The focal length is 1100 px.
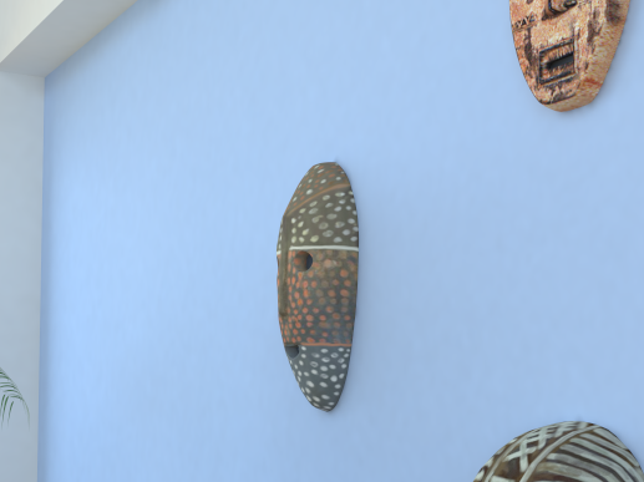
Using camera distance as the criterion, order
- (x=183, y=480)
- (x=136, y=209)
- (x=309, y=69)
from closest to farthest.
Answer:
(x=309, y=69)
(x=183, y=480)
(x=136, y=209)

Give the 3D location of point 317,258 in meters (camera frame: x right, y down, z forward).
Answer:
(-0.01, 0.04, 2.29)

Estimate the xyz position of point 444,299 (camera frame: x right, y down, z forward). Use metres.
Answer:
(0.22, 0.11, 2.02)

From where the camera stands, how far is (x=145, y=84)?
11.4 ft

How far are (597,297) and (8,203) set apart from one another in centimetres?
313

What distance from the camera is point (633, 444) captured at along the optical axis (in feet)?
5.20

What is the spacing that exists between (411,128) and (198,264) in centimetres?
104

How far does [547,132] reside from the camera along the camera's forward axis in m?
1.81

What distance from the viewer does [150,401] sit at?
10.7 ft

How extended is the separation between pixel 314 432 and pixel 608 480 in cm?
97

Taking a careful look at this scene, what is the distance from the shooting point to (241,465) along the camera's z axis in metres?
2.72

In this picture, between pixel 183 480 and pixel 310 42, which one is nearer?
pixel 310 42

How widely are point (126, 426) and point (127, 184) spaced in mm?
764

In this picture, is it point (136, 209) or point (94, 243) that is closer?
point (136, 209)

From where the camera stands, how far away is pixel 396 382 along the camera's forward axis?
7.02 ft

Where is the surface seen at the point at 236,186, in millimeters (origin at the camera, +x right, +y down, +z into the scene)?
(-218, -138, 2840)

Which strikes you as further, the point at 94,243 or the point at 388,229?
the point at 94,243

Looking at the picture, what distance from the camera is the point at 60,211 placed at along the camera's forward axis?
4179 millimetres

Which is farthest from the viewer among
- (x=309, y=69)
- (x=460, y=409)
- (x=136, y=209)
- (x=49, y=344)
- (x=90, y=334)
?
(x=49, y=344)

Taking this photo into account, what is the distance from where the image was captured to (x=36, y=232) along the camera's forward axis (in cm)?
438

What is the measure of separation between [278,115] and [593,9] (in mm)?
1104

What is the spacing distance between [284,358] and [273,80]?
672mm

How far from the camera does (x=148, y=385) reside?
329cm
